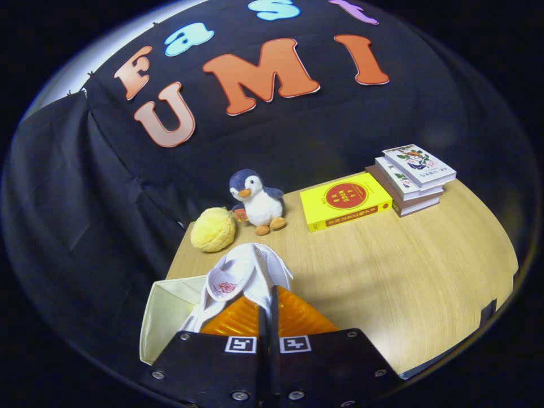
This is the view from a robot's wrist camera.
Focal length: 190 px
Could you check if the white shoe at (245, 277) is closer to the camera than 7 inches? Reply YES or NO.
YES
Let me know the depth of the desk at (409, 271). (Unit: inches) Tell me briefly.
11.5 inches.
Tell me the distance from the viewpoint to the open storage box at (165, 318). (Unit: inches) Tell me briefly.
Around 11.4 inches.
